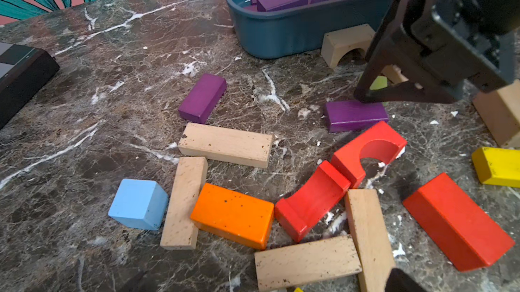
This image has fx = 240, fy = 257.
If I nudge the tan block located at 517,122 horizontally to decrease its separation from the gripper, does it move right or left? left
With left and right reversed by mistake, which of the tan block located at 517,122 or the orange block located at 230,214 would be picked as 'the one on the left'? the tan block
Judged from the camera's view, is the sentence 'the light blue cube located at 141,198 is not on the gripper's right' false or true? true
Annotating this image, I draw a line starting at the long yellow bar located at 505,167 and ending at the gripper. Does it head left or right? left
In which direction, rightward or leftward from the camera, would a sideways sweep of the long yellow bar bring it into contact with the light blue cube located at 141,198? leftward
